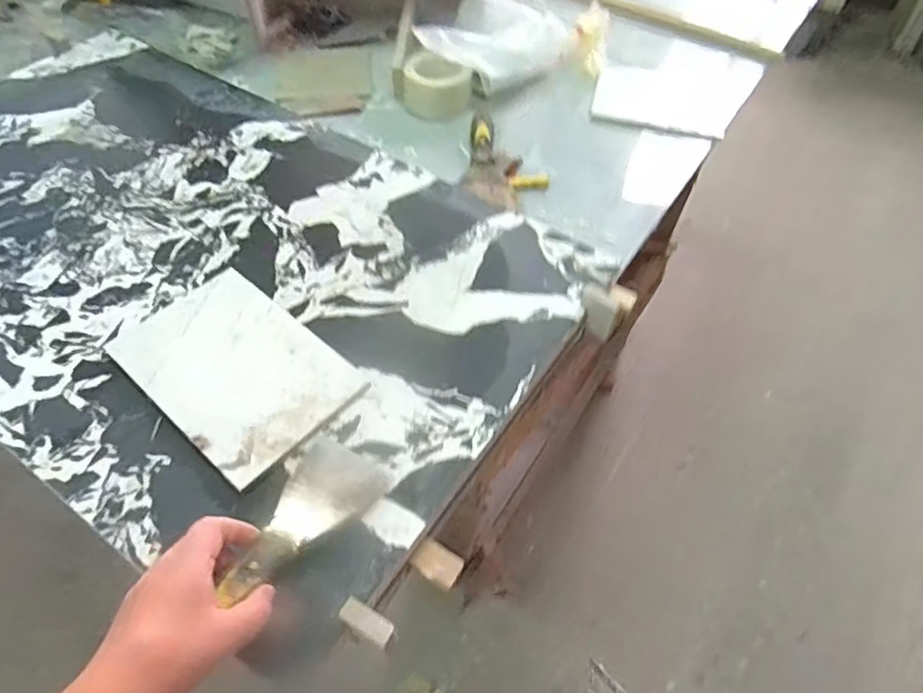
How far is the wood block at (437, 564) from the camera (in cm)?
50.1
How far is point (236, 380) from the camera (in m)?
0.578
